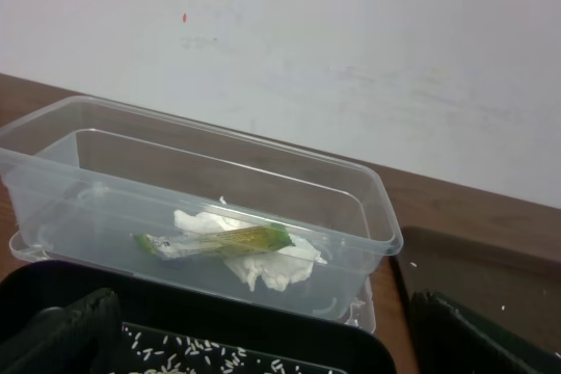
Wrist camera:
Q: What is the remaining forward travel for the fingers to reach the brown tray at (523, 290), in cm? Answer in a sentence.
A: Counting only the direction the gripper points, the brown tray at (523, 290) is ahead of the jaw tips by 23.0 centimeters.
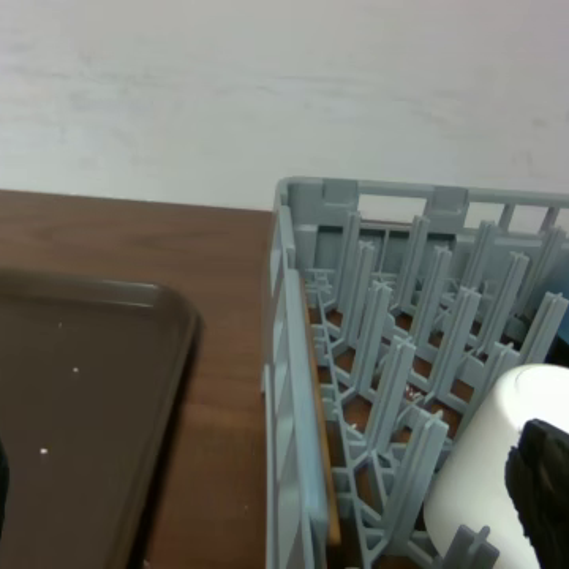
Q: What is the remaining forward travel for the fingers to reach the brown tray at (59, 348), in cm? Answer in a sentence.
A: Counting only the direction the gripper points, the brown tray at (59, 348) is ahead of the jaw tips by 24.6 centimeters.
